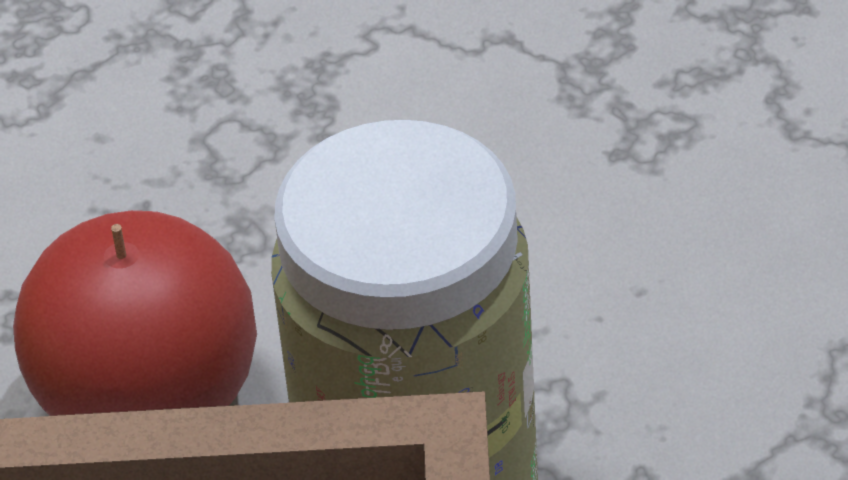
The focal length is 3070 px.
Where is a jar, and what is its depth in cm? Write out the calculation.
Location: (408, 278)
Opposite edges: (276, 307), (529, 297)
Apparent size = √((529 - 276)² + (307 - 297)²) = 253 px
Physical size ≈ 5.8 cm
Depth = focal length · physical size / apparent size = 3070 · 5.8 / 253 = 70.4 cm
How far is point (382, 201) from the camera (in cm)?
69.9
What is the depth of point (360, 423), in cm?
64.6
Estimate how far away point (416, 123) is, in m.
0.715
